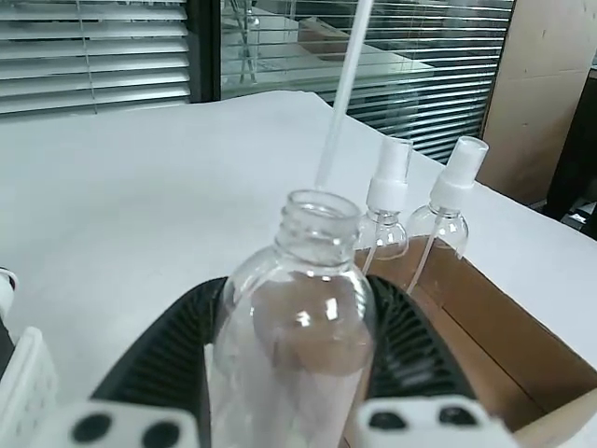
Which one is farther, camera-wise: point (230,265) or point (252,204)? Answer in JSON.
Answer: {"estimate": "point (252,204)"}
Which one is farther, camera-wise: point (194,168) or point (562,52)? Answer in JSON.
Answer: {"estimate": "point (562,52)"}
Which one is farther, camera-wise: point (156,252) or point (74,385)? Answer in JSON.
Answer: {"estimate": "point (156,252)"}
How far does point (66,22) lie from the point of view of this shot in cm? Answer in JSON.
Answer: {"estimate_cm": 55.6}
Please estimate how far point (194,168) lies from point (156,252). Report lengths in cm. Answer in JSON.
Answer: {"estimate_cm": 16.6}
